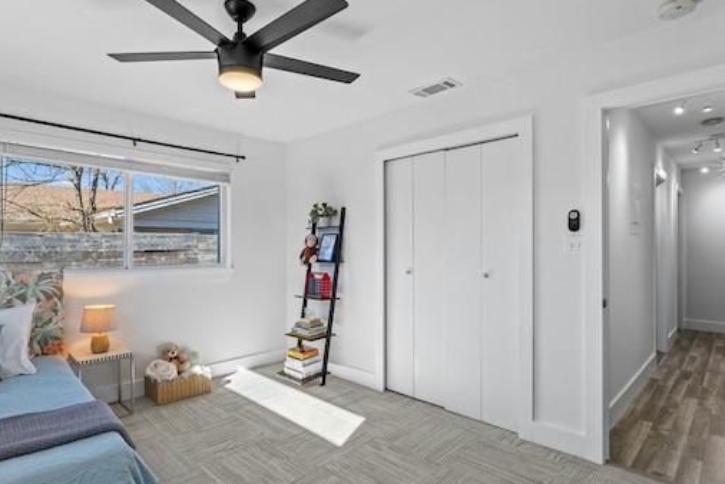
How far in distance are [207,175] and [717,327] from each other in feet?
23.9

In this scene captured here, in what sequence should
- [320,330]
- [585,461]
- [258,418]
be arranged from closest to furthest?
[585,461], [258,418], [320,330]

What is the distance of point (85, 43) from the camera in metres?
2.45

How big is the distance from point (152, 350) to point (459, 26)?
137 inches

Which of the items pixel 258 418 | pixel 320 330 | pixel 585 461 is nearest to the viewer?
pixel 585 461

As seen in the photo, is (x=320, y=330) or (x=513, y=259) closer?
(x=513, y=259)

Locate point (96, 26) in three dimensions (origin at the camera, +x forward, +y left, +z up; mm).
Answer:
(2268, 1438, 1163)

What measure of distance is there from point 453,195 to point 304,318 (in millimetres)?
1949

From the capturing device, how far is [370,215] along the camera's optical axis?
393 centimetres

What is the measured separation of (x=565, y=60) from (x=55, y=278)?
3859 millimetres

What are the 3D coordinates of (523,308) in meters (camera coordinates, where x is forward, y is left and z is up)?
(2.86, -1.09, -0.45)

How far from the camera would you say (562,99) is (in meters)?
2.74

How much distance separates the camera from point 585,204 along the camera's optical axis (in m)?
2.62

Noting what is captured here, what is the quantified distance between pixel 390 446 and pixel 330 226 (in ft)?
7.18

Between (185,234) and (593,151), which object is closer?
(593,151)

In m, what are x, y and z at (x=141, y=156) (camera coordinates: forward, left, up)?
(3.64, 1.93, 0.74)

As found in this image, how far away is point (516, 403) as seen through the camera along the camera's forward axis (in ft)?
9.63

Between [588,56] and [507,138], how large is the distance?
2.15 ft

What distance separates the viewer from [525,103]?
291cm

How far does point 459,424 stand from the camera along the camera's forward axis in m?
3.10

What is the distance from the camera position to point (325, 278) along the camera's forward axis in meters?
4.17

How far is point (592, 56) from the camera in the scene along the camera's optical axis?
262 cm

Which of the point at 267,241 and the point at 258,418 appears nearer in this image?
the point at 258,418
